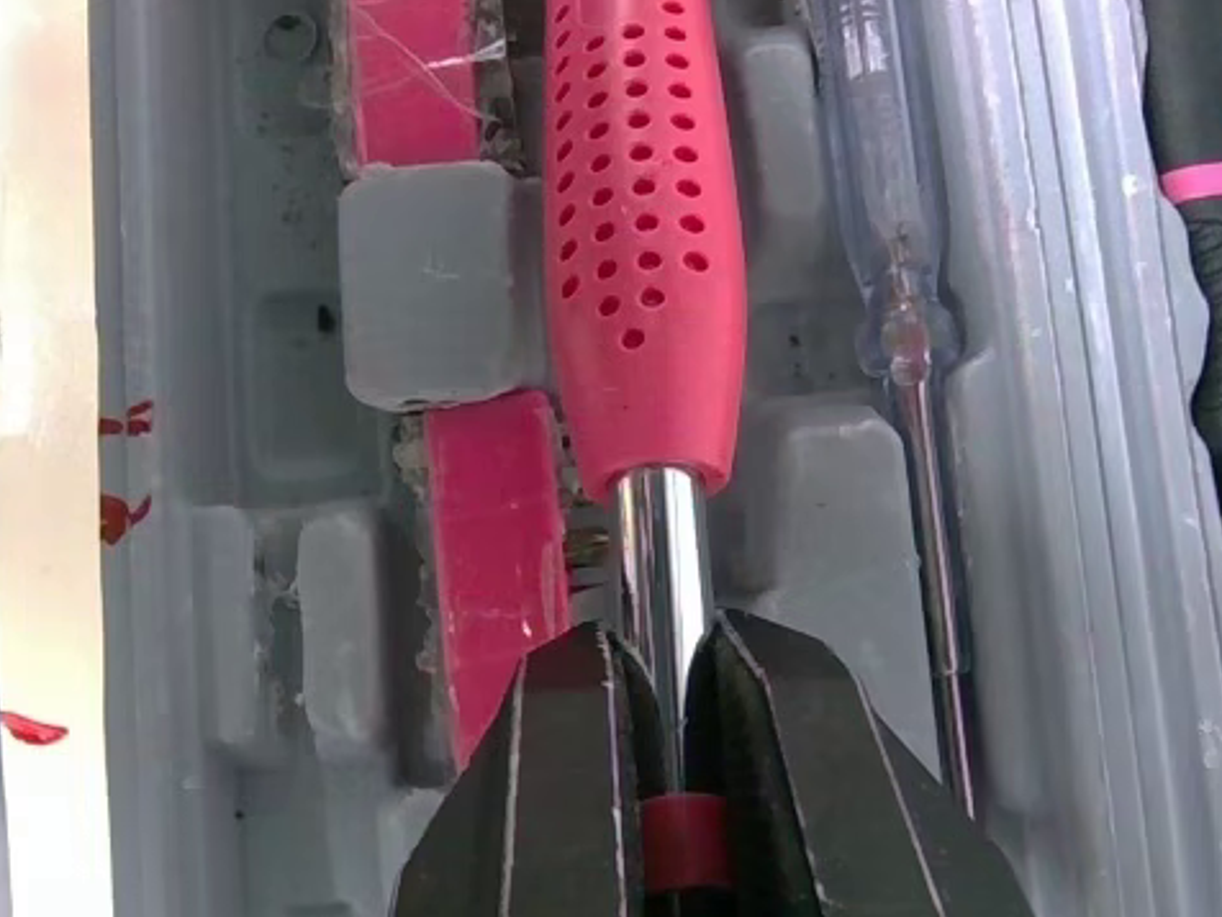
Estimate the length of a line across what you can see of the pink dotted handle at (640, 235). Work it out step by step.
True size ≈ 2.1 cm
Endpoints: (544, 238), (739, 232)
Size in pixels = √((739 - 544)² + (238 - 232)²) = 195 px
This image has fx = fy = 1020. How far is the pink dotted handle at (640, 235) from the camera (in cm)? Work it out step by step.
Depth = focal length · true size / size in pixels = 1020 · 2.1 / 195 = 11.0 cm
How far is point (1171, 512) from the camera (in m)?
0.115
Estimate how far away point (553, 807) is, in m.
0.066
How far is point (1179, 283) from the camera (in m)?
0.117
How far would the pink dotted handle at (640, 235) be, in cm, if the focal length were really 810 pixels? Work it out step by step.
Depth = focal length · true size / size in pixels = 810 · 2.1 / 195 = 8.7 cm
